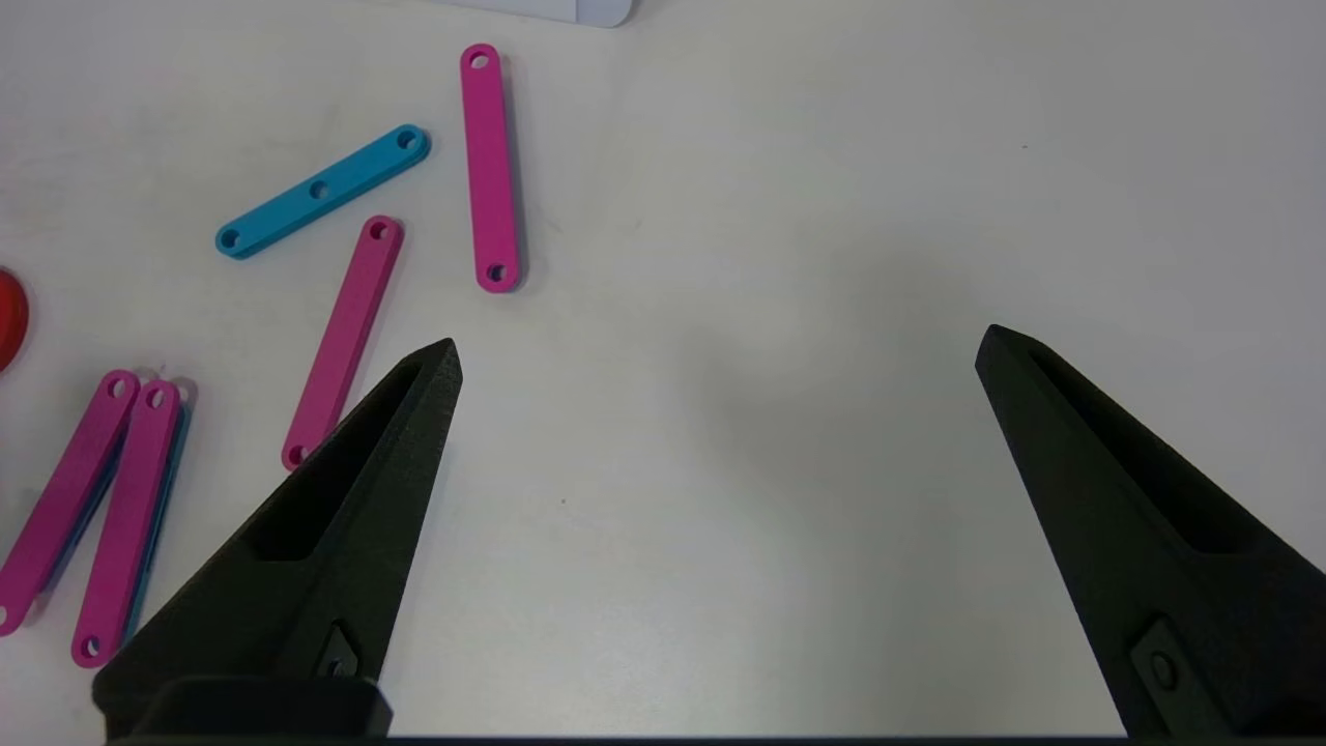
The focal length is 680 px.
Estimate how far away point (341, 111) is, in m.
0.351
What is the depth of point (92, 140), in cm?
36.4
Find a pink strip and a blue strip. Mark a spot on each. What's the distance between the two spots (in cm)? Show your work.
Pink strip: at (481, 60), depth: about 34.0 cm
Blue strip: at (398, 148), depth: about 33.2 cm
Offset in the image plane: about 6.1 cm
Depth offset = 34.0 - 33.2 = 0.8 cm
Total distance = sqrt(offset in the image plane^2 + depth offset^2) = sqrt(6.1^2 + 0.8^2) = 6.2 cm
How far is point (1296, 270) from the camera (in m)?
0.285
